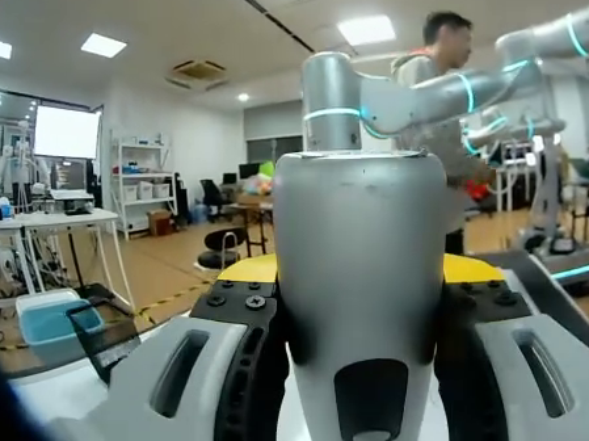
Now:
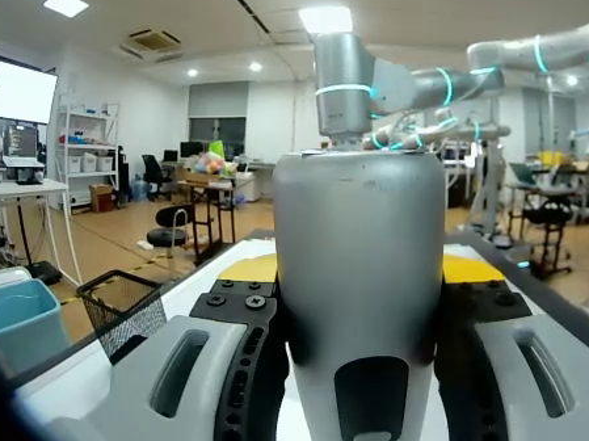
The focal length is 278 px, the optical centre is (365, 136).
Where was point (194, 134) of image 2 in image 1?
[252, 156]
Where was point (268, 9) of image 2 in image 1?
[306, 28]
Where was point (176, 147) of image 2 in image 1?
[235, 170]
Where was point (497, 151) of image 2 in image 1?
[555, 147]
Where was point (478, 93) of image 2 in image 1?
[510, 93]
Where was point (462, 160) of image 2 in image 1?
[521, 159]
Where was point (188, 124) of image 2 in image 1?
[245, 146]
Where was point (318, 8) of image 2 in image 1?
[355, 20]
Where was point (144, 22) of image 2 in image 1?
[185, 54]
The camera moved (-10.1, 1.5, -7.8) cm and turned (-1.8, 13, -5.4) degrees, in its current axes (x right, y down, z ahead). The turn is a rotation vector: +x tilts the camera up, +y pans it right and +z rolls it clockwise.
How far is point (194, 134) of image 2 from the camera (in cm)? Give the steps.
Match in image 1: (252, 156)
Lens distortion: too large to triangulate
Estimated depth ≈ 492.4 cm
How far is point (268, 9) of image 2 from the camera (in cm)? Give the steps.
Match in image 1: (306, 28)
Lens distortion: too large to triangulate
Estimated depth ≈ 284.1 cm
